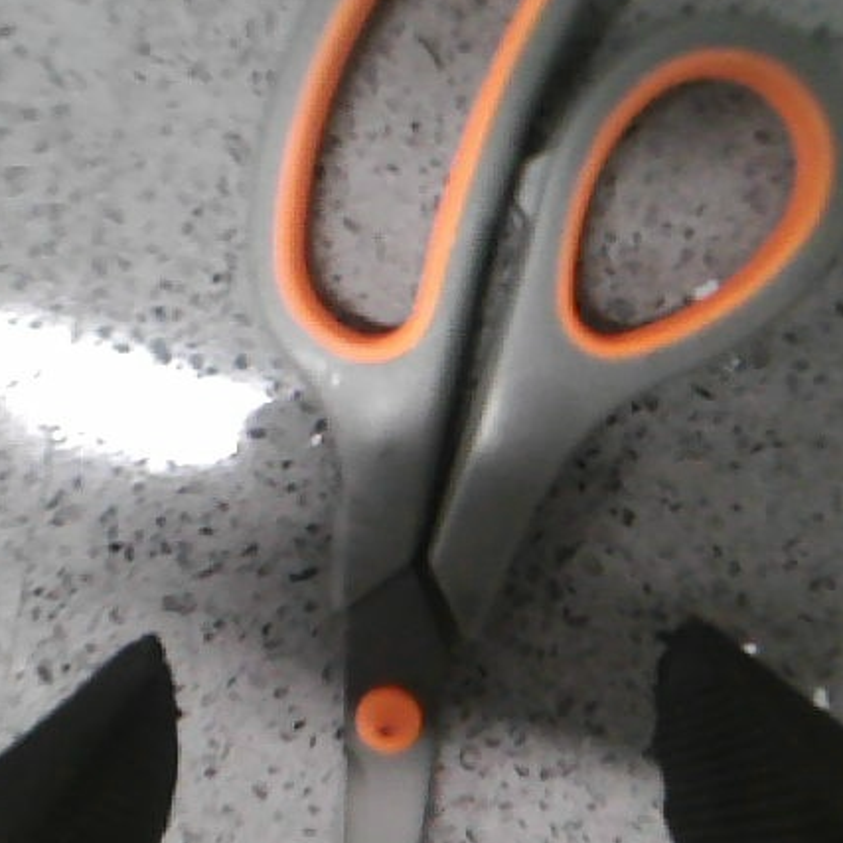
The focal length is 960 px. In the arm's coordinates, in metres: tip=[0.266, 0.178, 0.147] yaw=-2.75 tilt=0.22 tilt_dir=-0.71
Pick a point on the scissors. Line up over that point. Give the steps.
Scissors: pixel (439, 494)
Where the gripper would land: (447, 626)
Gap right in the picture ≈ -0.001 m
Gap up in the picture ≈ 0.020 m
Picture right, in the arm's axes = (cos(yaw), sin(yaw)) = (cos(-2.75), sin(-2.75)) = (-0.924, -0.382)
Picture up, in the arm's axes = (-sin(yaw), cos(yaw)) = (0.382, -0.924)
Move = gap right · picture right + gap up · picture up = -0.001 · (-0.924, -0.382) + 0.020 · (0.382, -0.924) = (0.009, -0.018) m
New position = tip + move = (0.266, 0.178) + (0.009, -0.018) = (0.275, 0.160) m
Distance to move = √(0.009² + (-0.018)²) = 0.02012 m
Lined up to begin with (within 0.02 m)? 0.02012 ≥ 0.02, so no
